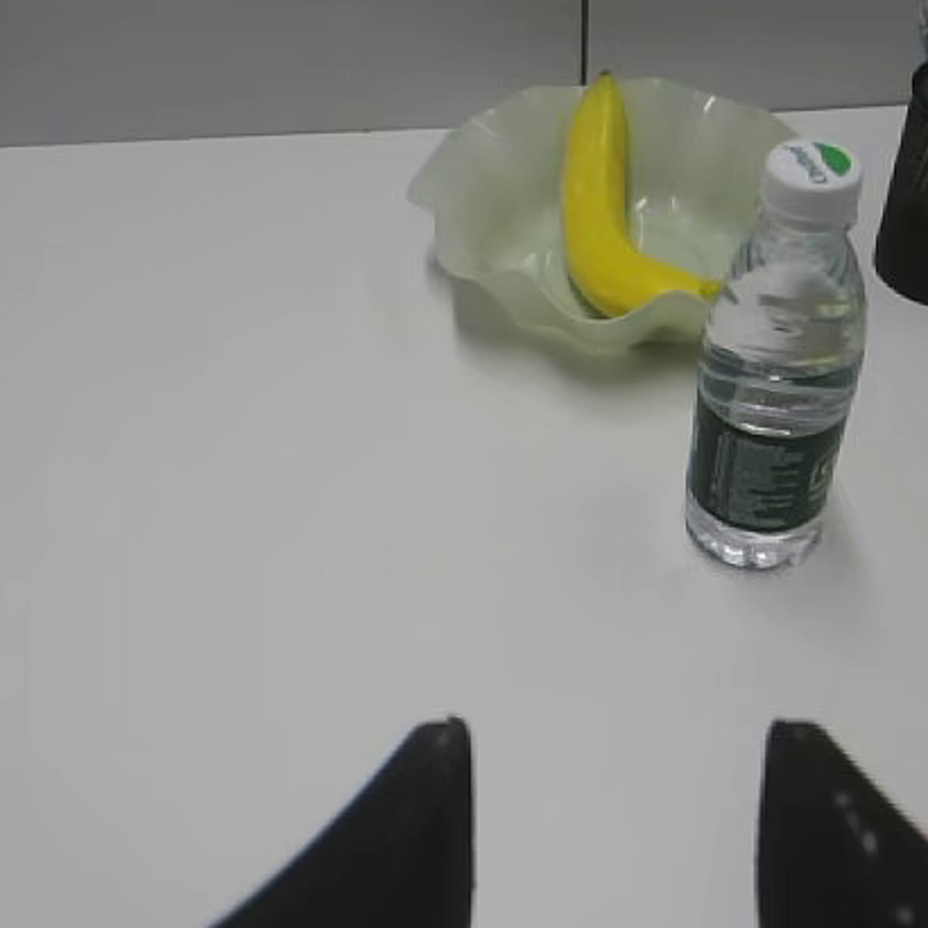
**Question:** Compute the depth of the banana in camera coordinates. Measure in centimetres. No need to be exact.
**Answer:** Close to 54 centimeters.

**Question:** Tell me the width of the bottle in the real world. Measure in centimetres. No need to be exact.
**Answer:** My estimate is 5 centimeters.

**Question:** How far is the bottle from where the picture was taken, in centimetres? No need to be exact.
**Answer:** Roughly 37 centimeters from the viewpoint.

